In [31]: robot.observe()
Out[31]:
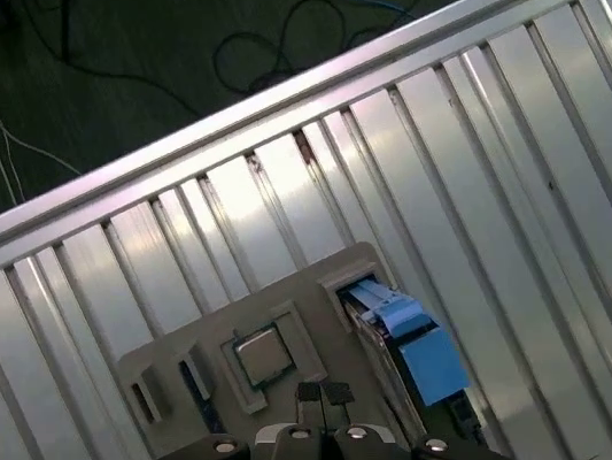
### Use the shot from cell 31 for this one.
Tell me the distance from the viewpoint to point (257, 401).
About 32.2cm.

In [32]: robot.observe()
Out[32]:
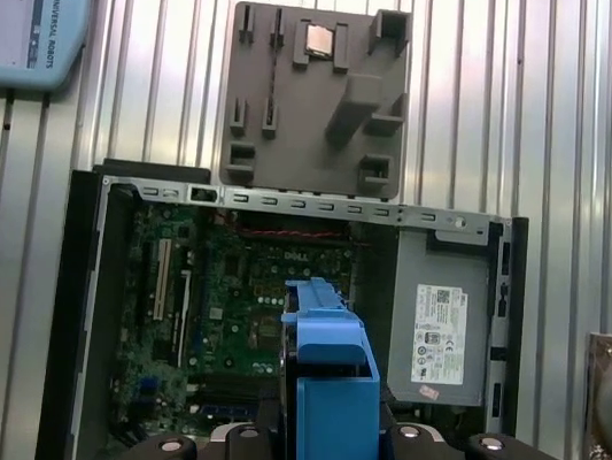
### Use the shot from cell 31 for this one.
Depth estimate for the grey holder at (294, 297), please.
About 33.3cm.

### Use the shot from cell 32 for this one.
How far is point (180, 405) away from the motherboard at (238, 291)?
About 13.3cm.

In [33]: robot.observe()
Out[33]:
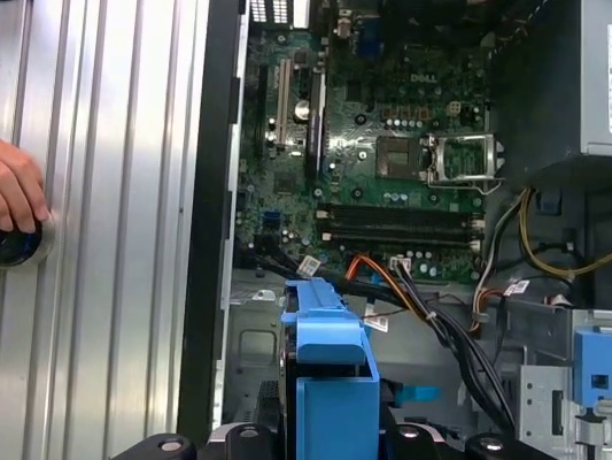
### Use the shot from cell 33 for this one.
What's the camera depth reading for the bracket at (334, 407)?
About 11.0cm.

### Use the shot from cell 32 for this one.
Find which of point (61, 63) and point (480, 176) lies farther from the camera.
Point (480, 176).

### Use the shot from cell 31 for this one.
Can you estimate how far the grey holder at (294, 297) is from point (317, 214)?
About 6.4cm.

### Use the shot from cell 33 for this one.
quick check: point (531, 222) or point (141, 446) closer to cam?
Point (141, 446).

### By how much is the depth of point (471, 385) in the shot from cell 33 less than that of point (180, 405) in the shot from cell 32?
11.7cm.

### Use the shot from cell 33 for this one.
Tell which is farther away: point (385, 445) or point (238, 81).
Point (238, 81).

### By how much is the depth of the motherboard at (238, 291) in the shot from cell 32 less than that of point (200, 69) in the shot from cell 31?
67.9cm.

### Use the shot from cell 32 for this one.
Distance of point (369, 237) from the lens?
About 45.4cm.

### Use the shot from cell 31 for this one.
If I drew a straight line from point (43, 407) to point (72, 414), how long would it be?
About 2.3cm.

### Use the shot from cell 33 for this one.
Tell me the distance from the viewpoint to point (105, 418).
About 44.3cm.

